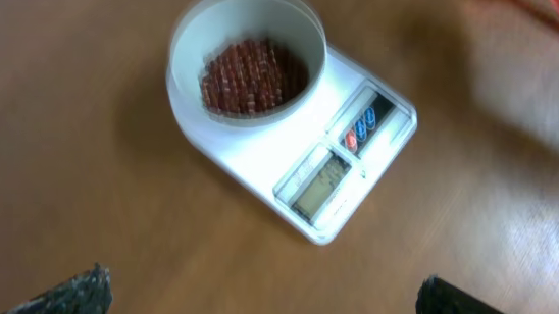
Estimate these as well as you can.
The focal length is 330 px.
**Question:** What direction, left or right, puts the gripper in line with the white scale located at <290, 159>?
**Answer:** right

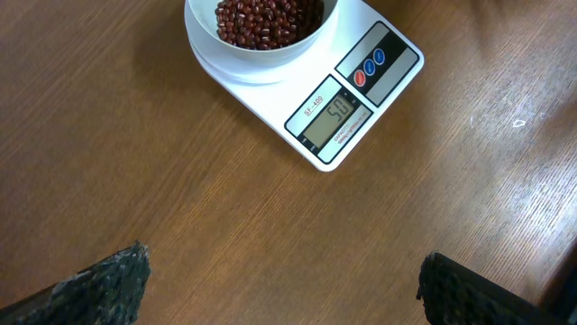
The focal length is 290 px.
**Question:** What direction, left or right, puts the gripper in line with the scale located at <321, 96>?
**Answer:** right

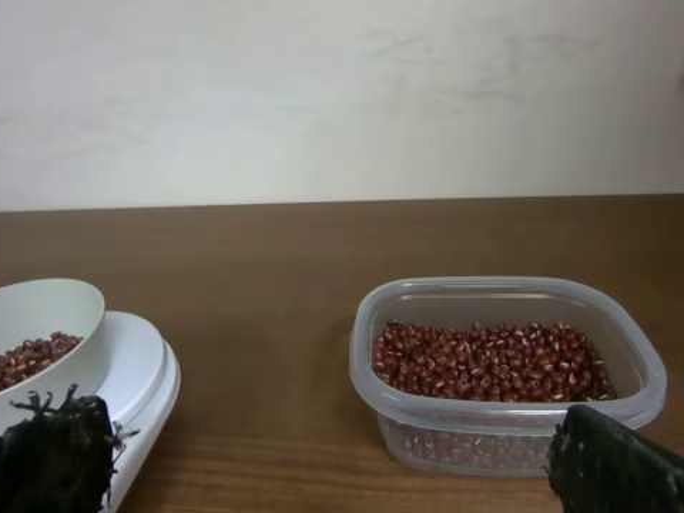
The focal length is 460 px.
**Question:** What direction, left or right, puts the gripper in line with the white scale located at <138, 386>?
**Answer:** left

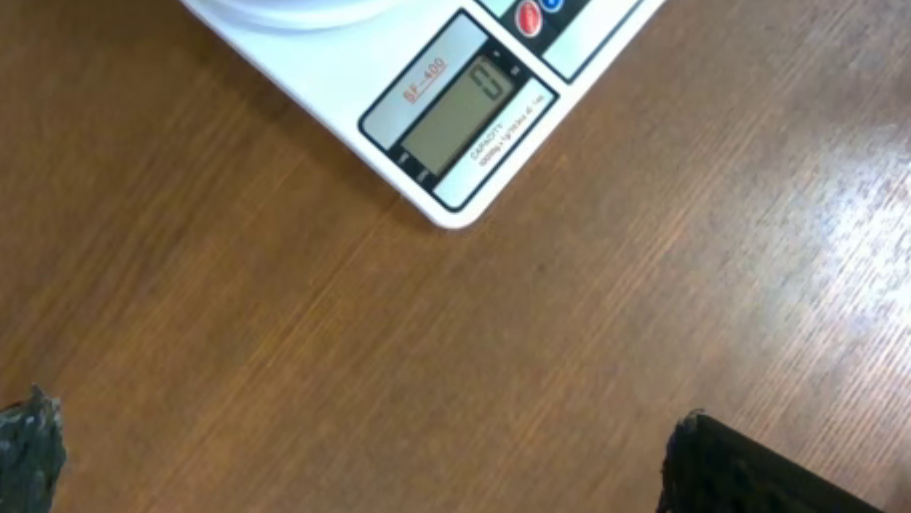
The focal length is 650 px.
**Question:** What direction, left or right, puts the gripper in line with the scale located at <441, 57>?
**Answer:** right

